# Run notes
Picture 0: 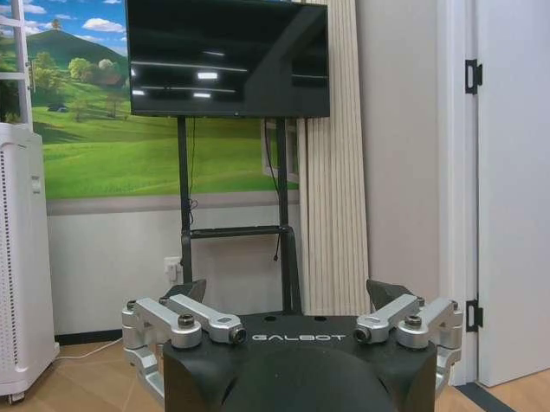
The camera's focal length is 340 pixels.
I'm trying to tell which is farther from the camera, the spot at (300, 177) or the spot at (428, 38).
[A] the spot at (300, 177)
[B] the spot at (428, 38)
A
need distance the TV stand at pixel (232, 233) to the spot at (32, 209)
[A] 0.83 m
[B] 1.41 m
A
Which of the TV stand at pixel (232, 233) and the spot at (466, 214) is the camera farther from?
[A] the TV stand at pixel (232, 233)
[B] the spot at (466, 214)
A
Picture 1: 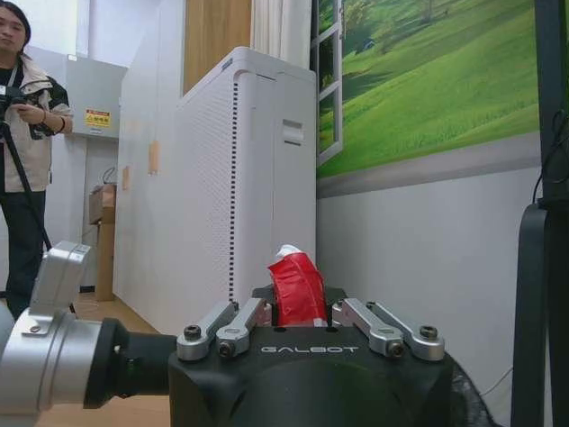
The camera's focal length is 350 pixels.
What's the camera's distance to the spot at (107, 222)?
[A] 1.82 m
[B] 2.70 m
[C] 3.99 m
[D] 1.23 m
B
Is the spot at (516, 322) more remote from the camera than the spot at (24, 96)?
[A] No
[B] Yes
A
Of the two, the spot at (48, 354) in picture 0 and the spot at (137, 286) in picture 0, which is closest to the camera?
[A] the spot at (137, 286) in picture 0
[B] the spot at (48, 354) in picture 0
B
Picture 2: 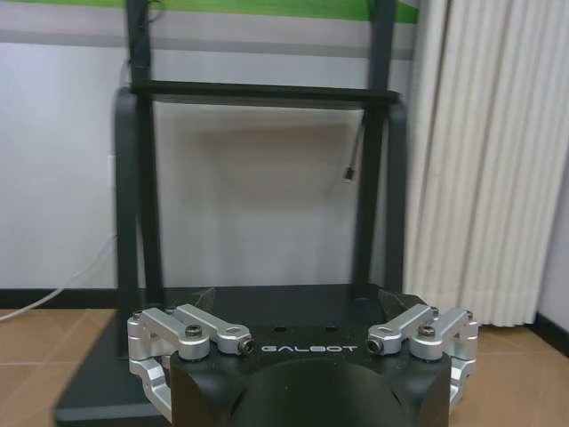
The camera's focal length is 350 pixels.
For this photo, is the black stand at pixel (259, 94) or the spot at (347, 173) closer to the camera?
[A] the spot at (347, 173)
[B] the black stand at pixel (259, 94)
B
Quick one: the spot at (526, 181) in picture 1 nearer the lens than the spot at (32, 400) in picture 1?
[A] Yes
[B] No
B
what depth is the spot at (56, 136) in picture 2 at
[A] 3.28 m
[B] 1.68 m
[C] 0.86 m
C
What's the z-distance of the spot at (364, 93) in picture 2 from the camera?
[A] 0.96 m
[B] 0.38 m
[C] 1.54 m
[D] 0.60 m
D
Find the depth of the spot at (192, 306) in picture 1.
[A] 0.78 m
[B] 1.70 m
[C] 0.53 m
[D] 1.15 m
D
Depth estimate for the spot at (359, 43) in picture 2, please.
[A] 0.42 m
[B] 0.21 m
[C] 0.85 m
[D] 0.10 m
C
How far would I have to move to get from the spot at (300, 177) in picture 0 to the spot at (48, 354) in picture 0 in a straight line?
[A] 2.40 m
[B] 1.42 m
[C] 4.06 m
B
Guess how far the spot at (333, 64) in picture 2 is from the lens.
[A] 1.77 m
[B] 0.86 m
B
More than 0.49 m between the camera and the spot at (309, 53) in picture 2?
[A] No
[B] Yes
B
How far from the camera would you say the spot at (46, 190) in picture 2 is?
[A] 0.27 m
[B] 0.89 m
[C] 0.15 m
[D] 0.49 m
B
